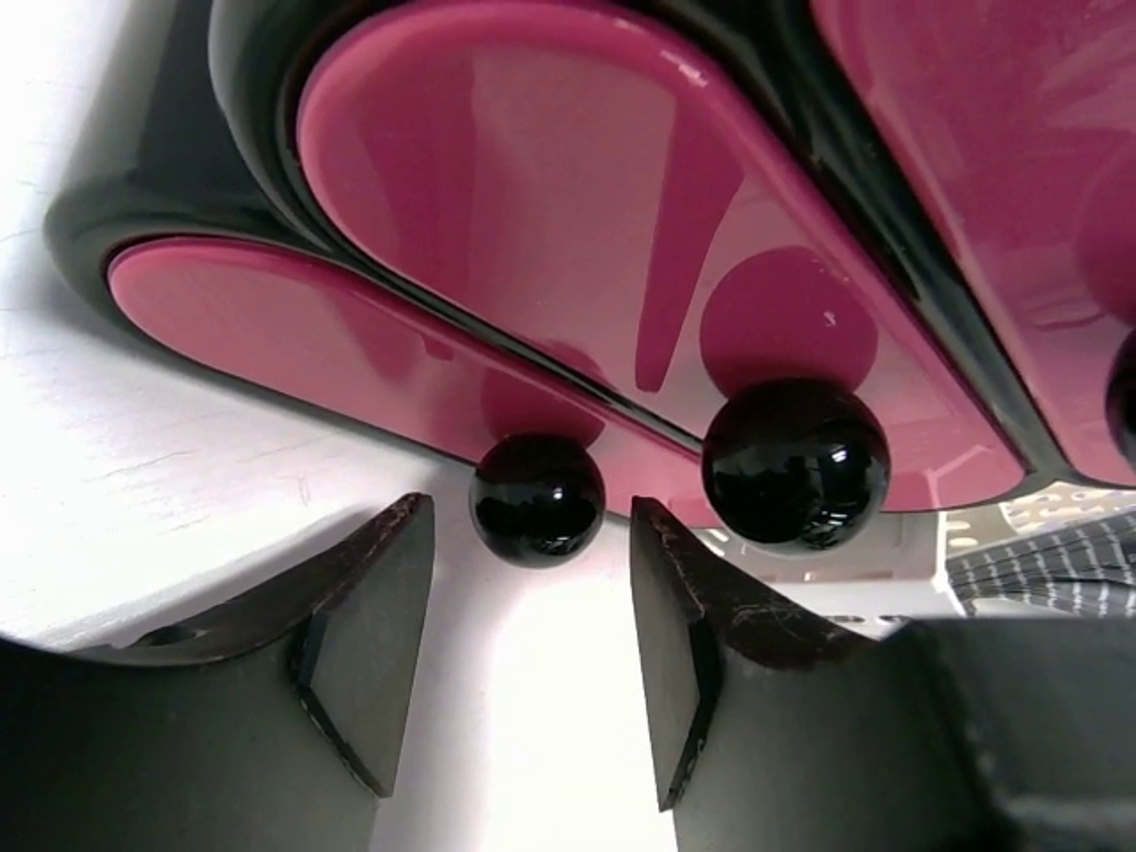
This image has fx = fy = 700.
Question: Could you tell me whether the knob at (794, 451) would fit into a gap 70 millimetres wide? (Y/N)
Answer: Y

